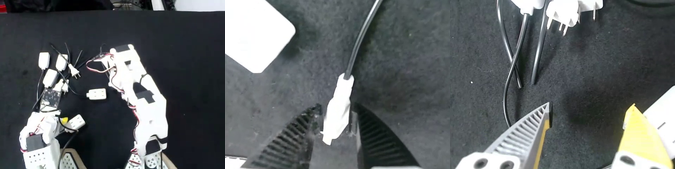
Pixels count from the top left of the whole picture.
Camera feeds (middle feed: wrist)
Less than 49 millimeters from the camera: is that where pixel (397, 70) is? no
Less than 190 millimeters from the camera: is that where pixel (357, 28) is? yes
Less than 200 millimeters from the camera: is that where the white plug @ (338, 99) is? yes
Less than 200 millimeters from the camera: is that where pixel (231, 97) is? yes
Less than 80 millimeters from the camera: is that where pixel (422, 90) is? no
Less than 300 millimeters from the camera: is that where pixel (325, 106) is? yes
distance from camera to pixel (433, 82)? [mm] Leave out the unit. 108
